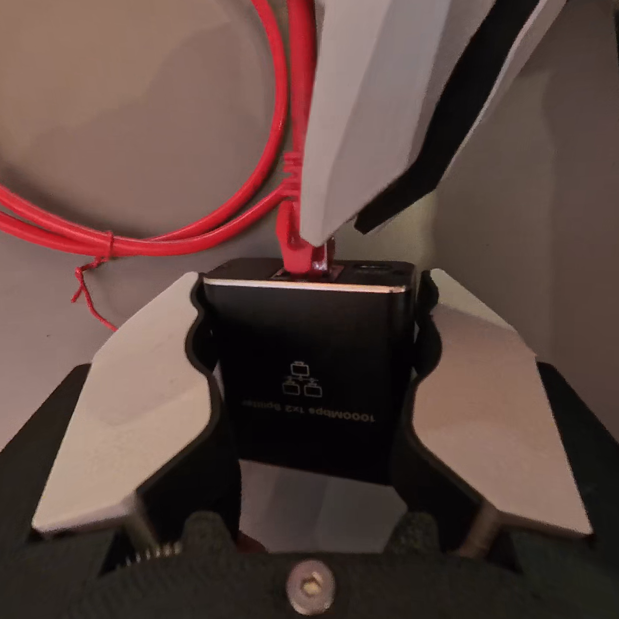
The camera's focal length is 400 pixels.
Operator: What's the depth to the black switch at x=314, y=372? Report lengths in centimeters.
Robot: 10.2 cm
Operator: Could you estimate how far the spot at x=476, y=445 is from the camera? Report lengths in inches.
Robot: 2.8 in
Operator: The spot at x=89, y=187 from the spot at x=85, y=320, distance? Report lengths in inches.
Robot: 2.1 in
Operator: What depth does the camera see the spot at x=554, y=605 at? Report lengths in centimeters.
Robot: 4.9 cm
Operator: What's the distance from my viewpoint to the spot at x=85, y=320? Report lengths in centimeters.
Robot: 15.9 cm
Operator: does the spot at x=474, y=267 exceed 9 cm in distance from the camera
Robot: Yes
